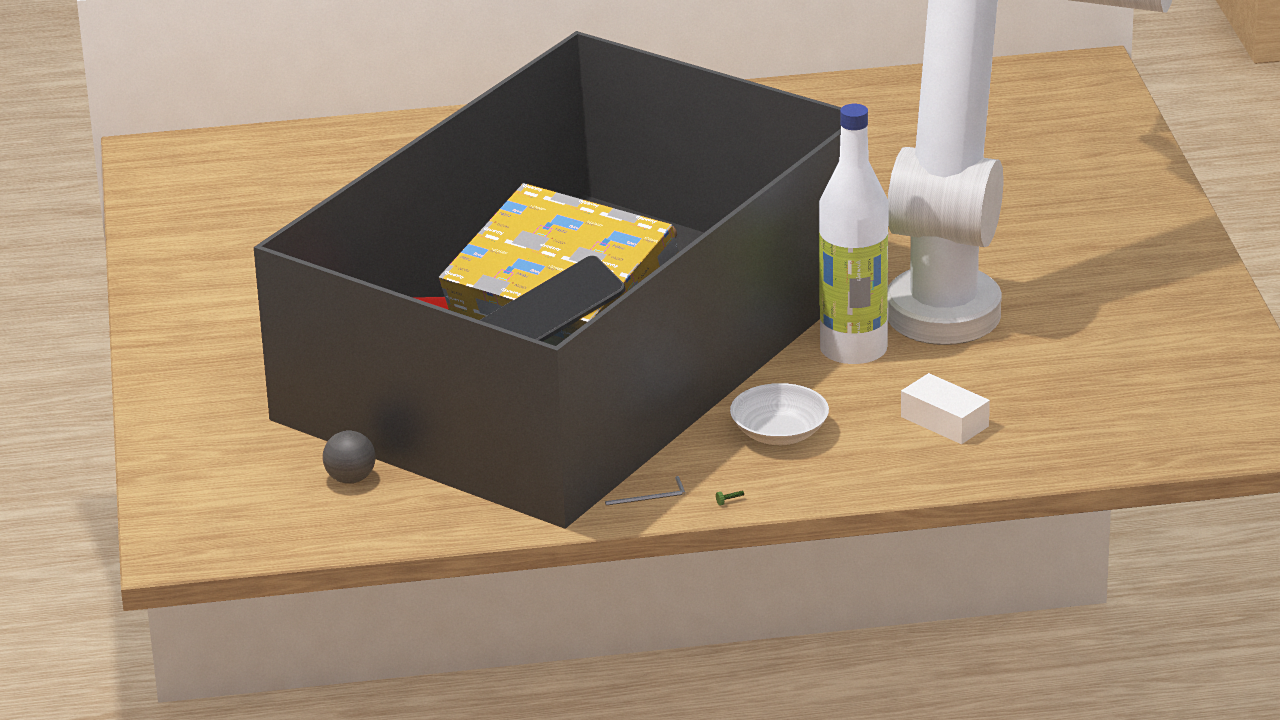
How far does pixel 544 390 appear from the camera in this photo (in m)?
3.935

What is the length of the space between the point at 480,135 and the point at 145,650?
1.272 metres

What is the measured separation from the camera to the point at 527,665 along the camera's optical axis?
5295 millimetres

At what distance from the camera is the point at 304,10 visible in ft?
15.528

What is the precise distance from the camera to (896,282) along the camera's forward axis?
435.8cm

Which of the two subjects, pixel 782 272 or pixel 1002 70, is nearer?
pixel 782 272

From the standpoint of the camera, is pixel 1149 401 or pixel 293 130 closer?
pixel 1149 401

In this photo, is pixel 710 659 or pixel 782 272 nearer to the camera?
pixel 782 272

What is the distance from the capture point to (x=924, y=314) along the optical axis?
14.097 ft

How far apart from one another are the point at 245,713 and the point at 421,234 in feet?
3.645

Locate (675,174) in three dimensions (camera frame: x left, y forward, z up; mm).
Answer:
(-42, 4516, 219)

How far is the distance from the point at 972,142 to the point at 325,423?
0.777 meters

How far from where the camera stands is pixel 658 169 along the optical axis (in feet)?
14.856

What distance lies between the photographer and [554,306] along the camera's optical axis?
4.062 m

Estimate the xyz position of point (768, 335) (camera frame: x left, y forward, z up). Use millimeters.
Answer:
(-144, 4269, 27)

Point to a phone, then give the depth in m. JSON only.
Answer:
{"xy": [559, 300], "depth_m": 4.066}

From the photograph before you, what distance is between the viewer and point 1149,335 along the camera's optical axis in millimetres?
4312

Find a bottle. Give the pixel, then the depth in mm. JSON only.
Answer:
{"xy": [853, 251], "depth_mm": 4201}

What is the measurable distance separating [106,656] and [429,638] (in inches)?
18.32
